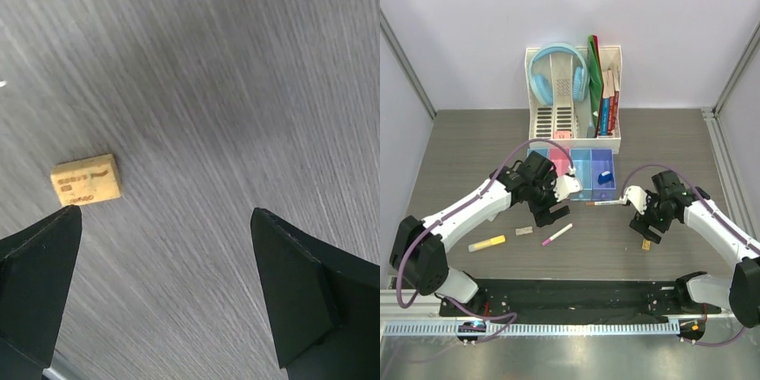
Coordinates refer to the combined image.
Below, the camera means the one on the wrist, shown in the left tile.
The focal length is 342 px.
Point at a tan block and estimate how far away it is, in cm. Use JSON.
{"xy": [87, 181], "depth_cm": 17.7}
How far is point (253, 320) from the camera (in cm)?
26.4
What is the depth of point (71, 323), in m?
0.25
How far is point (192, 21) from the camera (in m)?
0.15
